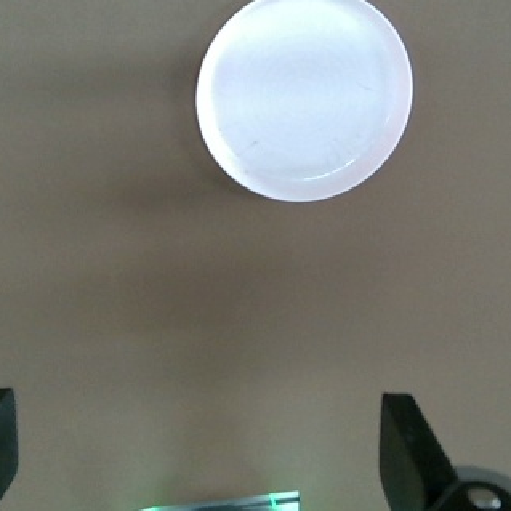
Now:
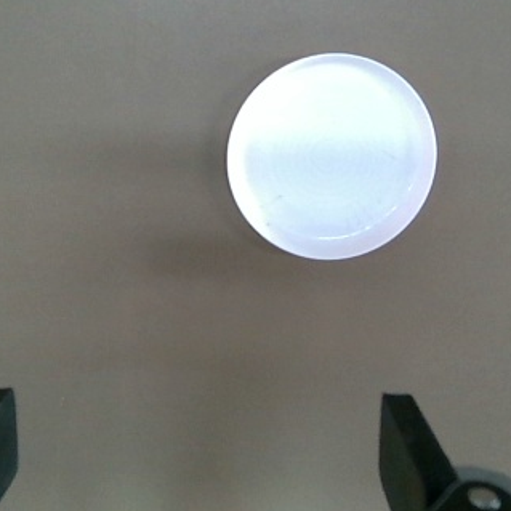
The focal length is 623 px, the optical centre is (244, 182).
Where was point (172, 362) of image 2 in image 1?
[164, 321]
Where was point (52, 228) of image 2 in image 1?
[21, 202]
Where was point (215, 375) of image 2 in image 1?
[209, 328]
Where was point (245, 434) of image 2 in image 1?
[246, 380]
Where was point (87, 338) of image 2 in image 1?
[74, 309]
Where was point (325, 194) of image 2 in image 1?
[302, 134]
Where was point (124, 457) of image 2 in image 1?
[128, 417]
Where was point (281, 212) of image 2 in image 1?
[258, 158]
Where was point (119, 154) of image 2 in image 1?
[81, 117]
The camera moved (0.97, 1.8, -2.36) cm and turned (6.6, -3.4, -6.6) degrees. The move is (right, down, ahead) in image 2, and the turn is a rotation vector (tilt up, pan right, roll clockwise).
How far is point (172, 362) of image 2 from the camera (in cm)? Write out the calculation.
In image 1: (164, 321)
Lens distortion: small
Corrected for the turn = (164, 321) rotated by (-6.6, 3.4, 6.6) degrees = (179, 389)
Disparity in y = 389 − 362 = 27 px
Pixels from centre = 389 − 182 = 207 px
Depth = (focal length × move down − pixels from centre × move ahead) / disparity = (623 × 1.8 − 207 × (-2.36)) / 27 = (1121.4 − (-488.52)) / 27 = 1609.92 / 27 = 59.6 cm
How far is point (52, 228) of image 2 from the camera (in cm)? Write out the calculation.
In image 1: (21, 202)
Lens distortion: small
Corrected for the turn = (21, 202) rotated by (-6.6, 3.4, 6.6) degrees = (55, 250)
Disparity in y = 250 − 228 = 22 px
Pixels from centre = 250 − 182 = 68 px
Depth = (focal length × move down − pixels from centre × move ahead) / disparity = (623 × 1.8 − 68 × (-2.36)) / 22 = (1121.4 − (-160.48)) / 22 = 1281.88 / 22 = 58.3 cm
